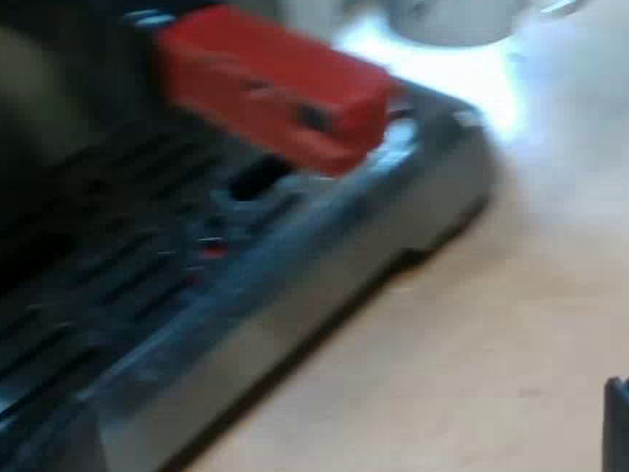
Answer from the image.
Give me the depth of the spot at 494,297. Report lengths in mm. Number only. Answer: 392
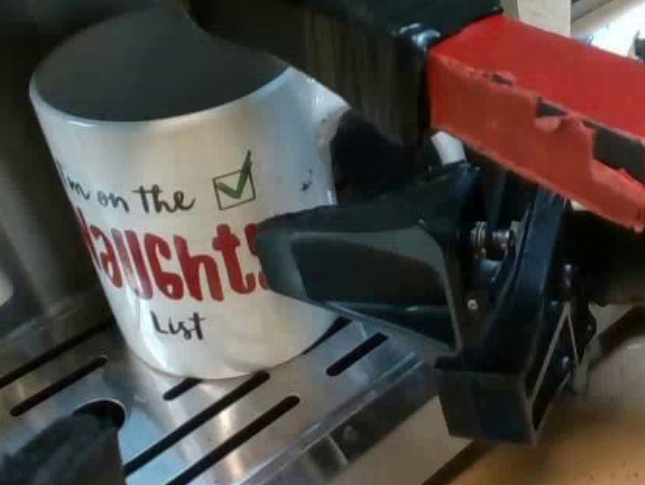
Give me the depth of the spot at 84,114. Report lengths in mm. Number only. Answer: 262
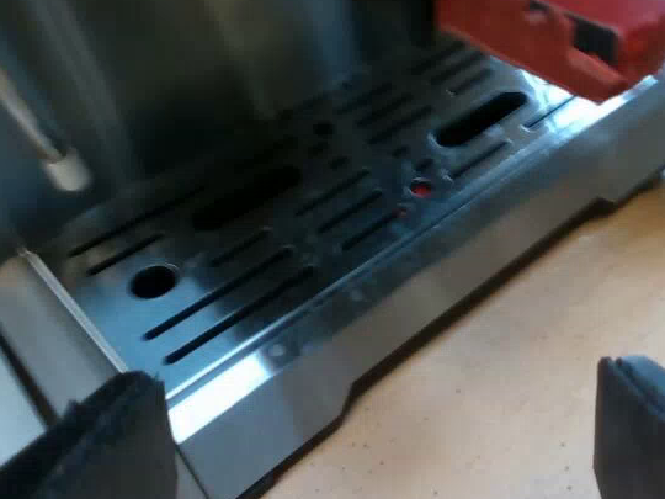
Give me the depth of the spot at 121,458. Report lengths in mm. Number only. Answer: 100
